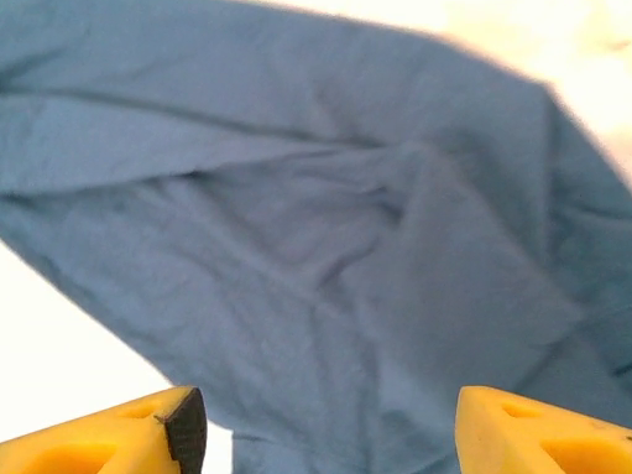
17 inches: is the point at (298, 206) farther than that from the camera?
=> No
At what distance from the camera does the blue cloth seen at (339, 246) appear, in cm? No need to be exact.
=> 23
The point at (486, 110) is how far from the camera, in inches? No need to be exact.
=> 9
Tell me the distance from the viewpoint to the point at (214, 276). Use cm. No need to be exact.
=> 25
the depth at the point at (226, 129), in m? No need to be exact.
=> 0.26
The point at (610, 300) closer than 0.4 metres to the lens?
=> Yes
